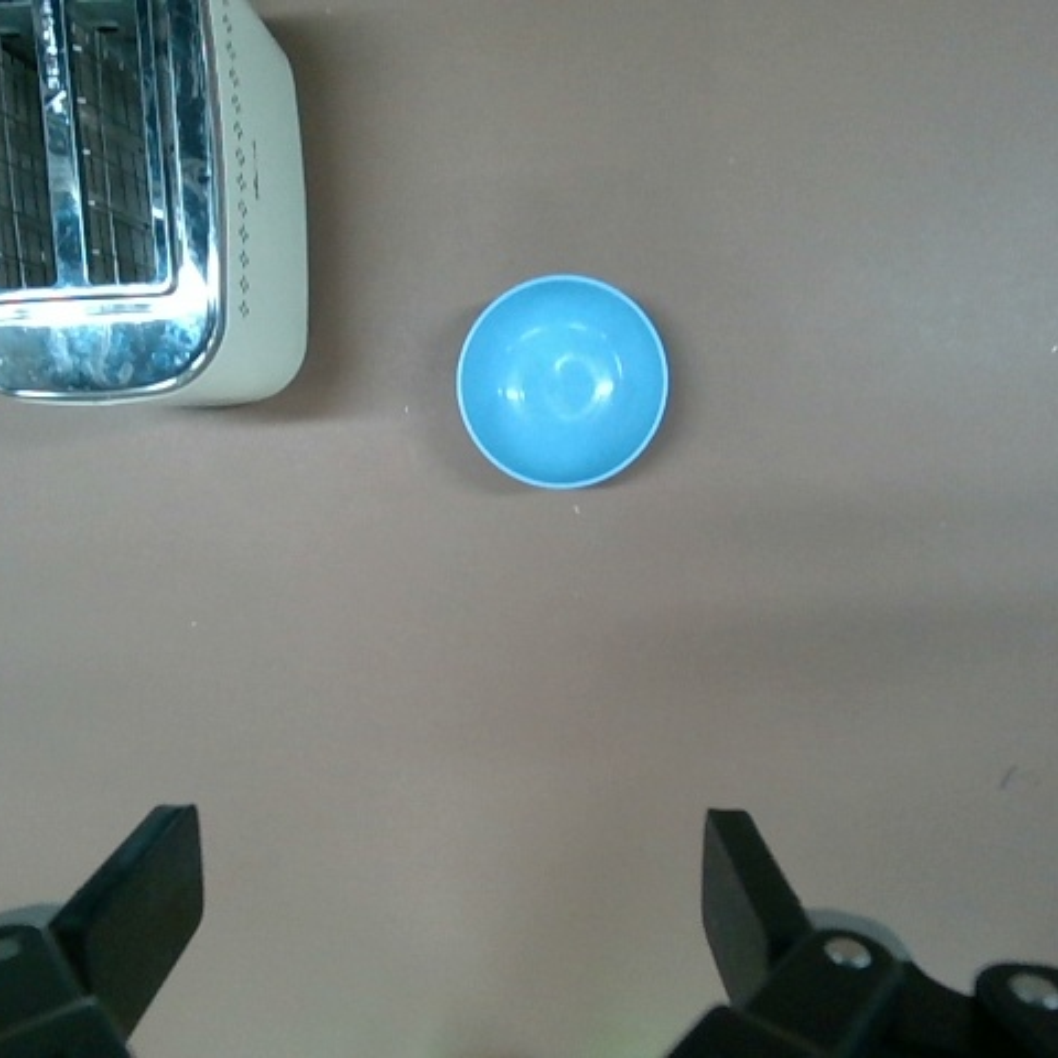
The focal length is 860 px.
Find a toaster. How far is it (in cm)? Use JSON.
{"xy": [109, 144], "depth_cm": 45.6}
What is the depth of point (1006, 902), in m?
0.628
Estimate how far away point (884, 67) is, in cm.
56.1
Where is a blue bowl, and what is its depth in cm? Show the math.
Pixel: (565, 373)
Edge pixels: (562, 276), (562, 488)
Span in the image = 488 - 276 = 212 px
Actual span: about 13.9 cm
Depth = focal length * actual span / span in the image = 860 * 13.9 / 212 = 56.4 cm
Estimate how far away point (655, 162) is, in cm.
57.9
